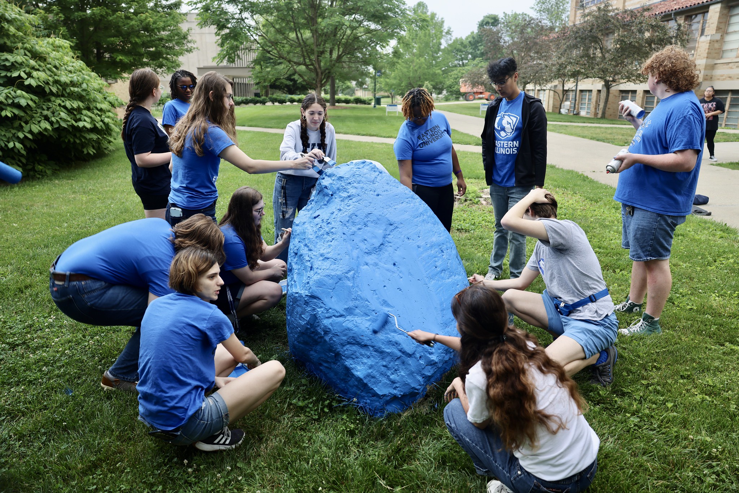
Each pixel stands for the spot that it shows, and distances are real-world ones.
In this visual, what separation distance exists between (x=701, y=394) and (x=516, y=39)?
37.1 metres

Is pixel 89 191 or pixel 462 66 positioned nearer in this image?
pixel 89 191

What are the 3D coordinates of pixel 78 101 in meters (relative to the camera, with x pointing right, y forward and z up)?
(-6.06, 9.52, 3.01)

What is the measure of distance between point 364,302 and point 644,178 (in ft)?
7.97

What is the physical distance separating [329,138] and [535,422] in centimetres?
331

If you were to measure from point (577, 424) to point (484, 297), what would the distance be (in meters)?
0.70

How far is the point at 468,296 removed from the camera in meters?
2.12

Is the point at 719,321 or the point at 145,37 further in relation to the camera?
the point at 145,37

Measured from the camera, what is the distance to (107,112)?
10.5 meters

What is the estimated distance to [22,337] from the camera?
12.2ft

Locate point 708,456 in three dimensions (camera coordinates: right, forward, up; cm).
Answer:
(190, 255, -117)

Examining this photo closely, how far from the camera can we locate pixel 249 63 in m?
27.5

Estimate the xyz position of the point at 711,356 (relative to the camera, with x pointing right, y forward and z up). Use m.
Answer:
(2.59, 3.45, -0.83)

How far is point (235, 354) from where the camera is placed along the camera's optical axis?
2650 mm

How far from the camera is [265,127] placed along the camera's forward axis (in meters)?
18.9

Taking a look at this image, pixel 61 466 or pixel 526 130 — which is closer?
pixel 61 466

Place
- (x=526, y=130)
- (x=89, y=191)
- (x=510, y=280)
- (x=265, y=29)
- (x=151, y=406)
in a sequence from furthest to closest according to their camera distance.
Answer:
(x=265, y=29)
(x=89, y=191)
(x=526, y=130)
(x=510, y=280)
(x=151, y=406)

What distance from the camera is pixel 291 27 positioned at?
22.0 metres

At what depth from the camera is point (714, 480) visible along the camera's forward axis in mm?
2387

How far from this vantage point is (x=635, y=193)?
11.9 feet

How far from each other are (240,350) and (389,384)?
0.91 m

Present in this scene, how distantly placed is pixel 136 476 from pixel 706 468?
3054 millimetres

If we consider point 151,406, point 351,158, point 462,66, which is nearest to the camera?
point 151,406
